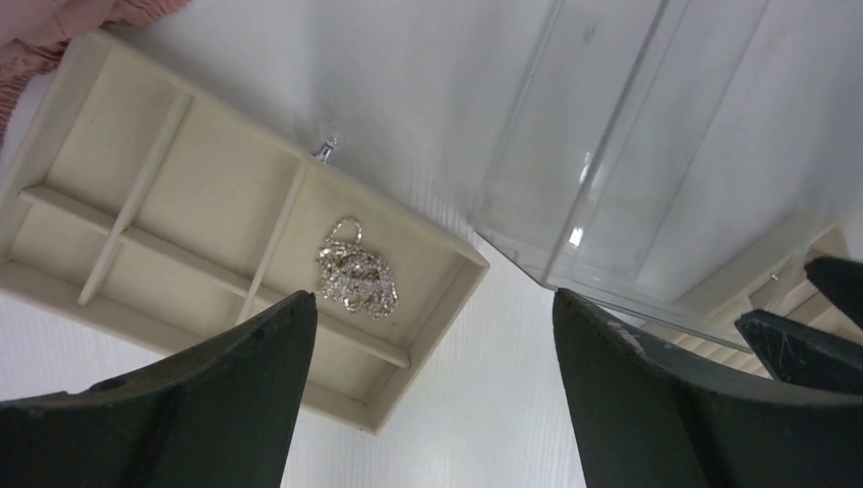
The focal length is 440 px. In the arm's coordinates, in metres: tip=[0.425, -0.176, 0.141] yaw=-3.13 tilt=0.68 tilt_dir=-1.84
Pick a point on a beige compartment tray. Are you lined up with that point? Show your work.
Beige compartment tray: at (172, 210)
Going straight down, the gripper lands at: (389, 229)
Gap right in the picture ≈ -0.118 m
Gap up in the picture ≈ 0.016 m
Picture right, in the arm's axes = (cos(yaw), sin(yaw)) = (cos(-3.13), sin(-3.13)) = (-1.000, -0.012)
Picture up, in the arm's axes = (-sin(yaw), cos(yaw)) = (0.012, -1.000)
Move = gap right · picture right + gap up · picture up = -0.118 · (-1.000, -0.012) + 0.016 · (0.012, -1.000) = (0.118, -0.015) m
Goal = tip + move = (0.425, -0.176) + (0.118, -0.015) = (0.543, -0.191) m
Distance to move = √(0.118² + (-0.015)²) = 0.119 m
Lined up (within 0.02 m)? 0.119 ≥ 0.02, so no
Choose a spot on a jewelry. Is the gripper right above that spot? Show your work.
Jewelry: at (357, 284)
Going straight down, the gripper lands at: (389, 229)
Gap right in the picture ≈ -0.020 m
Gap up in the picture ≈ -0.033 m
Picture right, in the arm's axes = (cos(yaw), sin(yaw)) = (cos(-3.13), sin(-3.13)) = (-1.000, -0.012)
Picture up, in the arm's axes = (-sin(yaw), cos(yaw)) = (0.012, -1.000)
Move = gap right · picture right + gap up · picture up = -0.020 · (-1.000, -0.012) + (-0.033) · (0.012, -1.000) = (0.020, 0.033) m
Goal = tip + move = (0.425, -0.176) + (0.020, 0.033) = (0.445, -0.143) m
Distance to move = √(0.020² + 0.033²) = 0.039 m
Lined up (within 0.02 m)? 0.039 ≥ 0.02, so no
